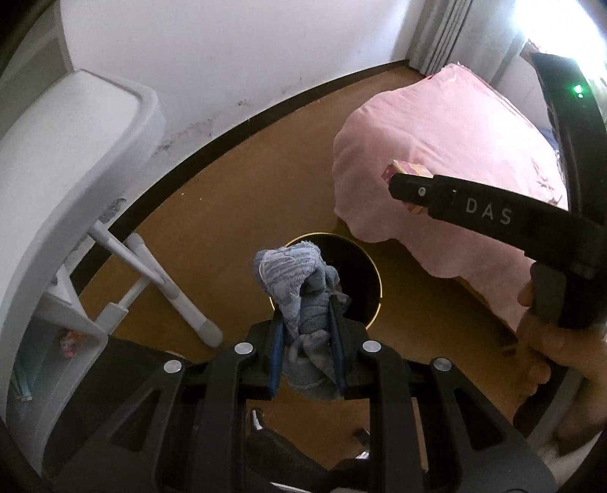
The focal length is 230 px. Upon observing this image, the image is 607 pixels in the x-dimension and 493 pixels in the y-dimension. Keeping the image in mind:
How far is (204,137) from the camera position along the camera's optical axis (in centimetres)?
77.2

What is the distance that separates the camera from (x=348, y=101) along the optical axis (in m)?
1.205

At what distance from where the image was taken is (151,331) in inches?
23.45

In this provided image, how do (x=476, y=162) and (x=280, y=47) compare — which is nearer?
(x=476, y=162)

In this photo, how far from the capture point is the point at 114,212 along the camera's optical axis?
0.607 meters

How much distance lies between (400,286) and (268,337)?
29.01 inches

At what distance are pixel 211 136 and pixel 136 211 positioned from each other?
406 millimetres

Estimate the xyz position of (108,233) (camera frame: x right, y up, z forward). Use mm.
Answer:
(-386, 25, 343)

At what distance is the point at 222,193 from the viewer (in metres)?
0.827

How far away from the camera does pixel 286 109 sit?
1032mm

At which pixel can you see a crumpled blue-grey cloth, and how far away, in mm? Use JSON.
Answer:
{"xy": [294, 277], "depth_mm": 104}

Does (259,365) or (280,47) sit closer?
(259,365)

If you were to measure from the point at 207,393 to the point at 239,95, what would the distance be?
0.973 m

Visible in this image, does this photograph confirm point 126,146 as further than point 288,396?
No

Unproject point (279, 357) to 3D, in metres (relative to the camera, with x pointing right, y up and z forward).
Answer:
(-0.010, -0.044, 0.086)

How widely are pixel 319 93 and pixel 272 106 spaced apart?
387mm

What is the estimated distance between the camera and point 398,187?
0.150 meters

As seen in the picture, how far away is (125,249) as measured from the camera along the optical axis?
41.7 cm

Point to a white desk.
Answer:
[57, 182]
